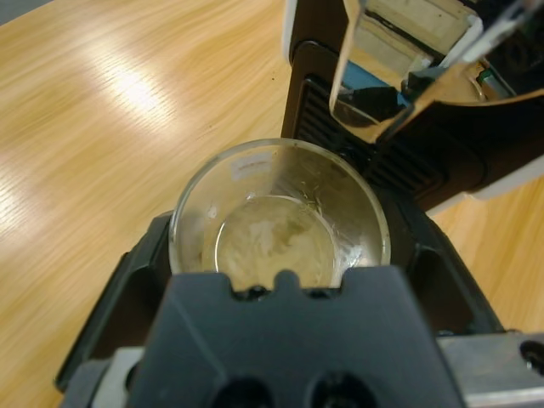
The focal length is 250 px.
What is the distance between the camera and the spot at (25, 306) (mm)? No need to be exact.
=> I'd say 157 millimeters.
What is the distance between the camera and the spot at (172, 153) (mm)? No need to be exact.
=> I'd say 210 millimeters.
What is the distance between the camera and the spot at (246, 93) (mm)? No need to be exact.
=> I'd say 242 millimeters.
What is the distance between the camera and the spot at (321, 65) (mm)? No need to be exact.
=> I'd say 90 millimeters.
